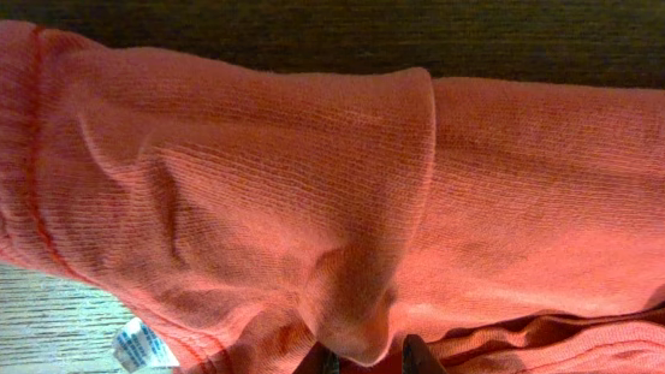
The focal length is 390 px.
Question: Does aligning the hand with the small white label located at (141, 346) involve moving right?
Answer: No

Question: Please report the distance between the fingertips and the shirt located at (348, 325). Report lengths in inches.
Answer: Around 0.7 in

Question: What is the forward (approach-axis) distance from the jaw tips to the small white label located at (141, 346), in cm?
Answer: Around 1.4 cm

